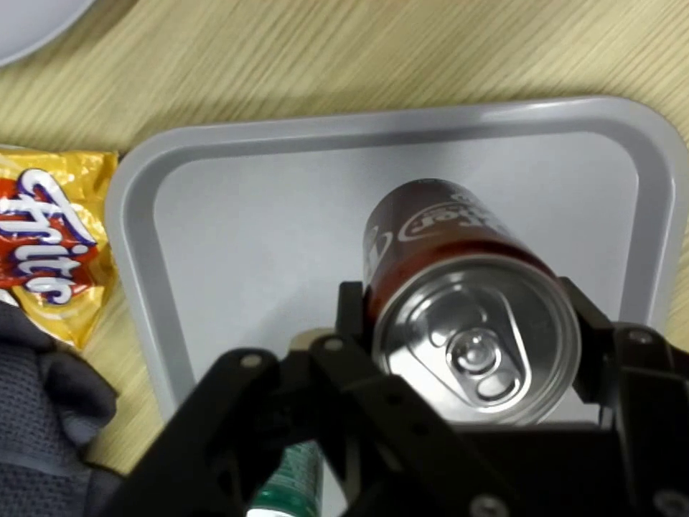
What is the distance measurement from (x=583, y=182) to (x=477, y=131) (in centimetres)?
6.5

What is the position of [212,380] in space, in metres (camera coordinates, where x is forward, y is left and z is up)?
(0.111, 0.028, -0.026)

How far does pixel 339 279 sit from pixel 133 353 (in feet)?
0.48

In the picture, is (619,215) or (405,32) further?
(619,215)

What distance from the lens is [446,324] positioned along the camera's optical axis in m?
0.14

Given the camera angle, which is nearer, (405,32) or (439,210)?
(439,210)

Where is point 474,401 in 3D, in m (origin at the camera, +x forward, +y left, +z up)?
(0.140, -0.035, -0.038)

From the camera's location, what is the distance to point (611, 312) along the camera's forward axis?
314mm

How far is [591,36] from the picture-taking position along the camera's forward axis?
25.3 cm

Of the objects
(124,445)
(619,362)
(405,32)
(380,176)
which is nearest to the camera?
(619,362)

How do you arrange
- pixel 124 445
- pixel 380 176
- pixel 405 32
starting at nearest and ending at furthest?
pixel 405 32 → pixel 380 176 → pixel 124 445

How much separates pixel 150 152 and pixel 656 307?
28.8 centimetres

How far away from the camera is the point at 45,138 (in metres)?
0.29

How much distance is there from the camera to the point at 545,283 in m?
0.13

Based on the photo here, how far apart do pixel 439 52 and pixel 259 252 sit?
14.7cm

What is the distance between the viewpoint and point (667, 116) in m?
0.27

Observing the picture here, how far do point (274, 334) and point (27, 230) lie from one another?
0.480 ft

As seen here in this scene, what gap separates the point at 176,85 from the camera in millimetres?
271

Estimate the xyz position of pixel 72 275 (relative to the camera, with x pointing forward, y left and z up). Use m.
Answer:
(0.291, 0.148, -0.009)

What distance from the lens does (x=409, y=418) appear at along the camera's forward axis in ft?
0.30

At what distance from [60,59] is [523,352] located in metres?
0.26

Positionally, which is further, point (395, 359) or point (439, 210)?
point (439, 210)

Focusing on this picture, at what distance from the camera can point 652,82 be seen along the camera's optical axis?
26.1 cm
